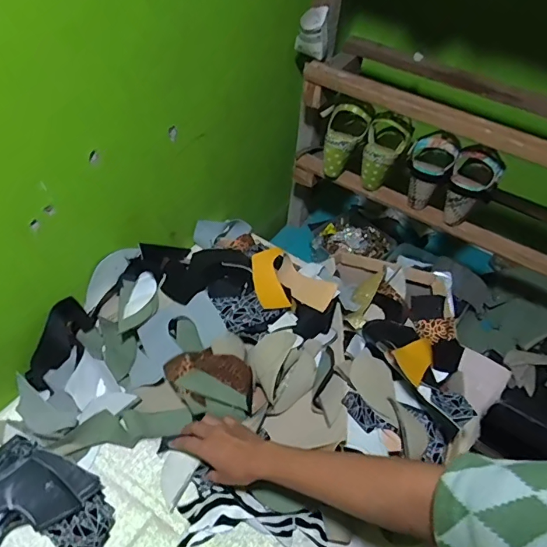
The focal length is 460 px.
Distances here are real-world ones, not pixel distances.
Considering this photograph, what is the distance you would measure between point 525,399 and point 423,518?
0.627 meters

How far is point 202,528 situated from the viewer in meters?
0.604

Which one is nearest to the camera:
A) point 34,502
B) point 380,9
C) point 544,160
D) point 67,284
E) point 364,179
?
point 34,502

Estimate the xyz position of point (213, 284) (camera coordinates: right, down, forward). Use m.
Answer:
(-0.093, 0.018, 0.714)

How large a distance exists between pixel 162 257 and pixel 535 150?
2.131 feet

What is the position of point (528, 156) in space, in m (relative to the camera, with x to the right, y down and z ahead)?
(0.420, -0.193, 0.754)

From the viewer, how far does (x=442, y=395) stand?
64.3 cm

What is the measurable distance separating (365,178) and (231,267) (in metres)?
0.354

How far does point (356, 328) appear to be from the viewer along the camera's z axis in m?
0.724

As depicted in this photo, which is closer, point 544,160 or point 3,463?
point 3,463

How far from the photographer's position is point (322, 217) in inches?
50.16

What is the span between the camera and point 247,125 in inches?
36.68

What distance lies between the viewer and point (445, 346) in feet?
2.245

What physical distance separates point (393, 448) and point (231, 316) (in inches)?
11.74

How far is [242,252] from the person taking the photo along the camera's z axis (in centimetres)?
80.9

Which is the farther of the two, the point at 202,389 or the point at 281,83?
the point at 281,83

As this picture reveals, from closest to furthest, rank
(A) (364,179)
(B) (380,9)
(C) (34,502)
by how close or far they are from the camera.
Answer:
(C) (34,502) < (A) (364,179) < (B) (380,9)

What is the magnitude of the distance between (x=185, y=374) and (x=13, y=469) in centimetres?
24.2

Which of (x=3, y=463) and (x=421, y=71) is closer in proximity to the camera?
(x=3, y=463)

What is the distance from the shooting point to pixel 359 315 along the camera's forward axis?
0.732 m

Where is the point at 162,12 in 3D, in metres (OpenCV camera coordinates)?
(-0.150, -0.355, 0.623)

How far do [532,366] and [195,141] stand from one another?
2.639 ft

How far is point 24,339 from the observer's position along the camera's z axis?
26.31 inches
